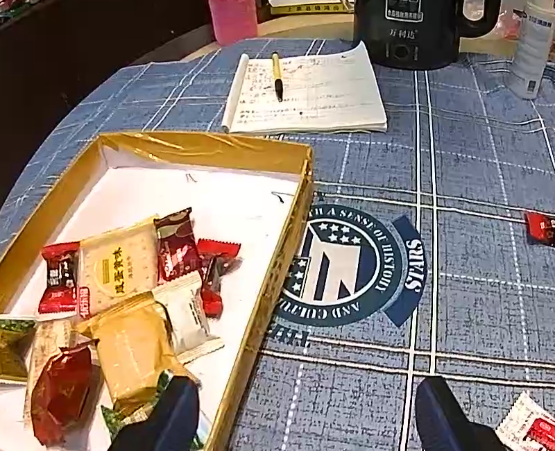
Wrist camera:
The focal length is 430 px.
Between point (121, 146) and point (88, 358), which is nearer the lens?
point (88, 358)
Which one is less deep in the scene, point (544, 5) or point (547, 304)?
point (547, 304)
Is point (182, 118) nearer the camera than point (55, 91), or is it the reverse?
point (182, 118)
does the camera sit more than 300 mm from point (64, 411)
no
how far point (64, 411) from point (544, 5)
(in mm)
608 mm
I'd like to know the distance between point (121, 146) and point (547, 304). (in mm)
412 mm
